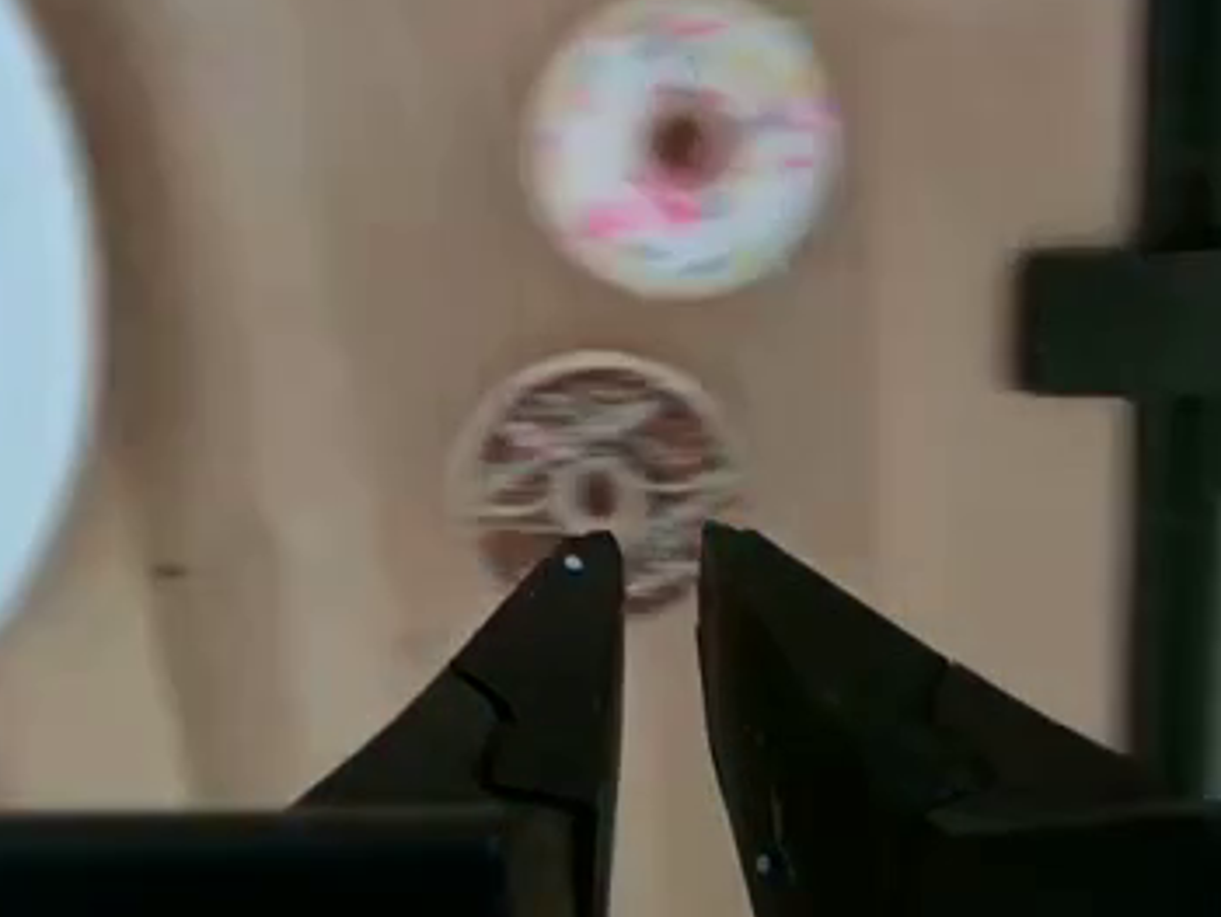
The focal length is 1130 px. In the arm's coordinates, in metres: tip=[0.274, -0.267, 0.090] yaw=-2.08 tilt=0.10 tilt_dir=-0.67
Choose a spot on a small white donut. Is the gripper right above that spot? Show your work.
Small white donut: pixel (682, 137)
Where the gripper would land: (594, 333)
Offset right in the picture ≈ 0.015 m
Offset up in the picture ≈ 0.035 m
Picture right, in the arm's axes = (cos(yaw), sin(yaw)) = (cos(-2.08), sin(-2.08)) = (-0.487, -0.873)
Picture up, in the arm's axes = (-sin(yaw), cos(yaw)) = (0.873, -0.487)
Move = offset right * picture right + offset up * picture up = 0.015 * (-0.487, -0.873) + 0.035 * (0.873, -0.487) = (0.023, -0.030) m
Target = tip + move = (0.274, -0.267) + (0.023, -0.030) = (0.297, -0.297) m
Distance to move = sqrt(0.023^2 + (-0.030)^2) = 0.038 m
Lined up (within 0.02 m)? 0.038 >= 0.02, so no
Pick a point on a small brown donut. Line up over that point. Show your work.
Small brown donut: pixel (598, 451)
Where the gripper would land: (594, 333)
Offset right in the picture ≈ 0.001 m
Offset up in the picture ≈ -0.022 m
Picture right, in the arm's axes = (cos(yaw), sin(yaw)) = (cos(-2.08), sin(-2.08)) = (-0.487, -0.873)
Picture up, in the arm's axes = (-sin(yaw), cos(yaw)) = (0.873, -0.487)
Move = offset right * picture right + offset up * picture up = 0.001 * (-0.487, -0.873) + (-0.022) * (0.873, -0.487) = (-0.020, 0.010) m
Target = tip + move = (0.274, -0.267) + (-0.020, 0.010) = (0.254, -0.257) m
Distance to move = sqrt((-0.020)^2 + 0.010^2) = 0.022 m
Already lined up (within 0.02 m)? 0.022 >= 0.02, so no
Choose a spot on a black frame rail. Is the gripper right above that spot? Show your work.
Black frame rail: pixel (1215, 245)
Where the gripper would land: (594, 333)
Offset right in the picture ≈ 0.108 m
Offset up in the picture ≈ 0.016 m
Picture right, in the arm's axes = (cos(yaw), sin(yaw)) = (cos(-2.08), sin(-2.08)) = (-0.487, -0.873)
Picture up, in the arm's axes = (-sin(yaw), cos(yaw)) = (0.873, -0.487)
Move = offset right * picture right + offset up * picture up = 0.108 * (-0.487, -0.873) + 0.016 * (0.873, -0.487) = (-0.039, -0.102) m
Target = tip + move = (0.274, -0.267) + (-0.039, -0.102) = (0.235, -0.369) m
Distance to move = sqrt((-0.039)^2 + (-0.102)^2) = 0.109 m
Lined up (within 0.02 m)? 0.109 >= 0.02, so no
